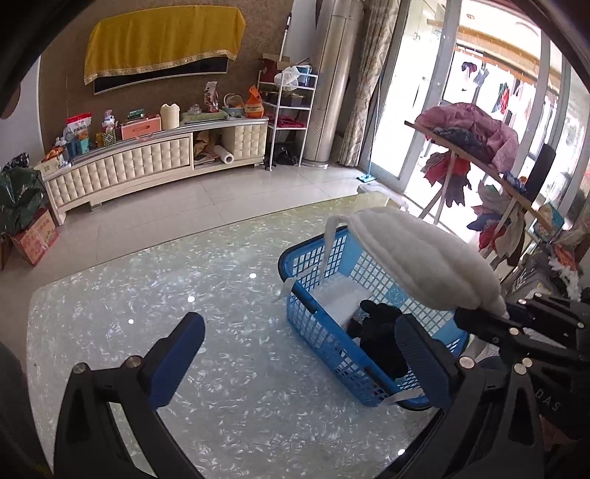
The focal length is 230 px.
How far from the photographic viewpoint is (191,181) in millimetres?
1440

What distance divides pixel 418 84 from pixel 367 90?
466 mm

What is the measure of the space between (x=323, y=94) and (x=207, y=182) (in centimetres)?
115.3

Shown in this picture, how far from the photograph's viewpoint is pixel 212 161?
149.9 centimetres

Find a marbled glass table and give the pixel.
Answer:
(230, 350)

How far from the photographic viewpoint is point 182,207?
4.002 feet

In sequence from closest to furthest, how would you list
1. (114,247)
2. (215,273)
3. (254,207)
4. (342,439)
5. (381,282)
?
1. (342,439)
2. (381,282)
3. (215,273)
4. (114,247)
5. (254,207)

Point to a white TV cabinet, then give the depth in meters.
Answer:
(148, 162), 1.149 meters

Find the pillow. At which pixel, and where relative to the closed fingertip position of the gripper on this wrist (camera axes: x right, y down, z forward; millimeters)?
(424, 258), offset (81, -28, -2)

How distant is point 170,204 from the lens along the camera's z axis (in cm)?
122.3

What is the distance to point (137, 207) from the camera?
1.15 metres

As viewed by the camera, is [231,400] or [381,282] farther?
[381,282]

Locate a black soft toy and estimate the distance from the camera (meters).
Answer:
(380, 324), 0.290 meters

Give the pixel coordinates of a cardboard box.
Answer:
[35,236]

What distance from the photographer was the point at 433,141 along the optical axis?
0.67 m

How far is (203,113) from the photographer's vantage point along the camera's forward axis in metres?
1.23

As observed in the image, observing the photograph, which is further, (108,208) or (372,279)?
(108,208)

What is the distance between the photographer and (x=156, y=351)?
6.8 centimetres

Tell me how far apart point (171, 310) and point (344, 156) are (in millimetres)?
2022

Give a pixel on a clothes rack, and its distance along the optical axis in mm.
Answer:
[455,149], 548 mm

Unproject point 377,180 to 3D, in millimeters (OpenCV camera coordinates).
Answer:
(760, -643, 2016)

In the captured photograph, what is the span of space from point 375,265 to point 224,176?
1.47m

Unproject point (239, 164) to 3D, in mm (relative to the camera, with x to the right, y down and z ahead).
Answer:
(-451, -638, 1614)
